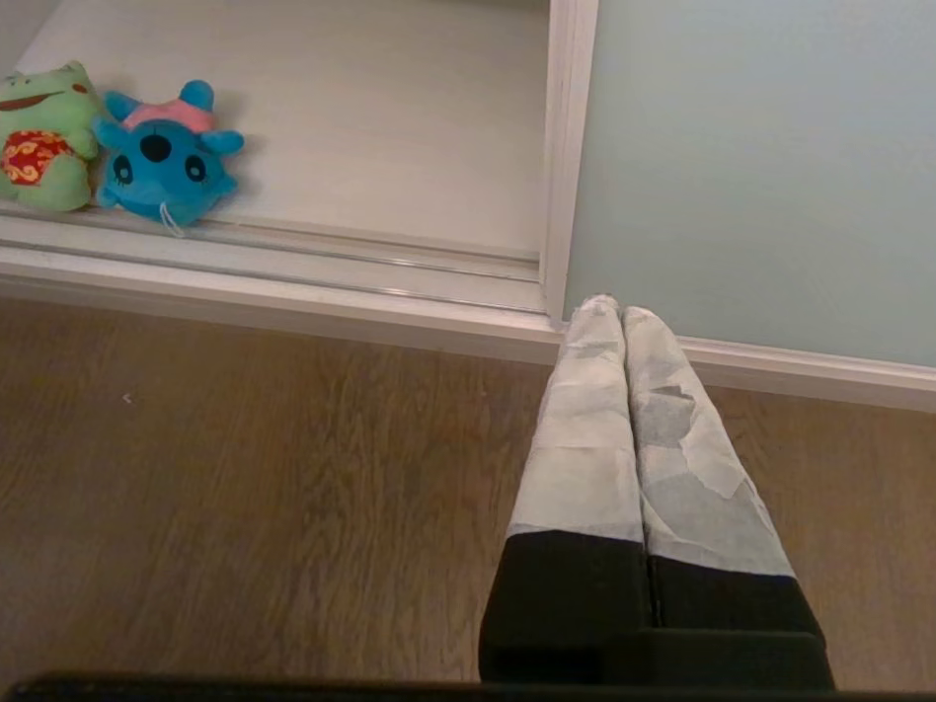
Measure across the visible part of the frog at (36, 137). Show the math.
Real size ≈ 15.8 cm
Edges: (25, 204), (47, 72)
Size in pixels = √((47 − 25)² + (204 − 72)²) = 134 px
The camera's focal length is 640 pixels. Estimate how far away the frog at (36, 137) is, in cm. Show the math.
Depth = focal length × real size ÷ size in pixels = 640 × 15.8 ÷ 134 = 75.5 cm
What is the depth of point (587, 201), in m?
0.542
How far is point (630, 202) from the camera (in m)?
0.538
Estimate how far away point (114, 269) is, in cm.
73.6
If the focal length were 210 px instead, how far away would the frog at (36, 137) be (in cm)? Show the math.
Depth = focal length × real size ÷ size in pixels = 210 × 15.8 ÷ 134 = 24.8 cm
